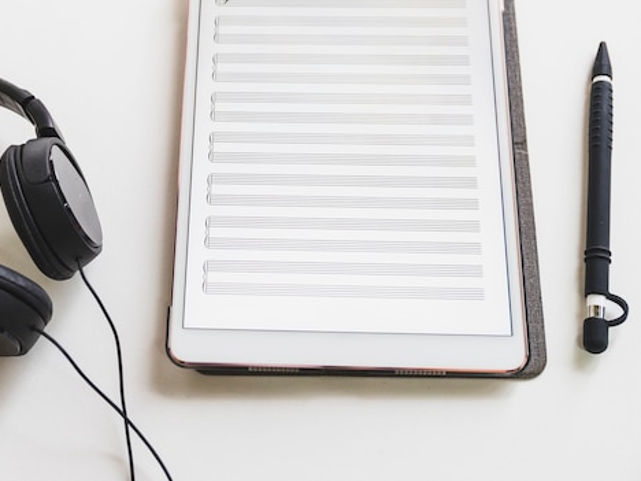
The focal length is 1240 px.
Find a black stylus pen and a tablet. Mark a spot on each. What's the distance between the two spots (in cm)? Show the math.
Black stylus pen: pixel (599, 210), depth ≈ 64.9 cm
Tablet: pixel (352, 165), depth ≈ 65.6 cm
Offset in the image plane ≈ 13.0 cm
Depth offset = 65.6 - 64.9 = 0.7 cm
Total distance = √(offset in the image plane² + depth offset²) = √(13.0² + 0.7²) = 13.0 cm
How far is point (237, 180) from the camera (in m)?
0.656
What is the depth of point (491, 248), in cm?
63.8
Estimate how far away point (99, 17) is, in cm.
72.4
